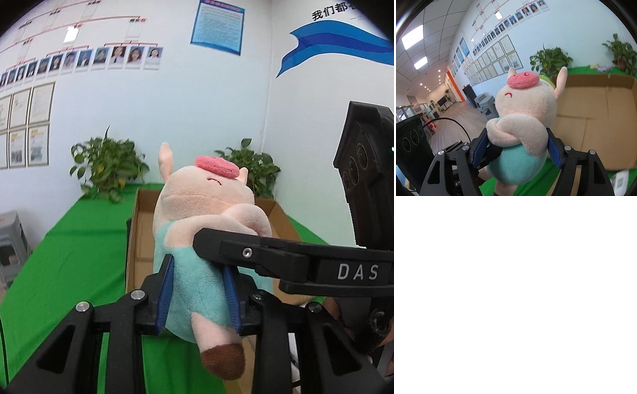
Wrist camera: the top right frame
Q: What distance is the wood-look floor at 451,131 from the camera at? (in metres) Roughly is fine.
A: 2.71m
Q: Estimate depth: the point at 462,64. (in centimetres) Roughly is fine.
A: 289cm
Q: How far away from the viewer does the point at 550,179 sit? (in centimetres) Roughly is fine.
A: 21cm
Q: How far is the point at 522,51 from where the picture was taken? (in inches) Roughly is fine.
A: 52in
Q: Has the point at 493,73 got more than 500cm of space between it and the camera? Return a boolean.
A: false
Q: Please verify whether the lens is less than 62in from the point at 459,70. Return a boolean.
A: false
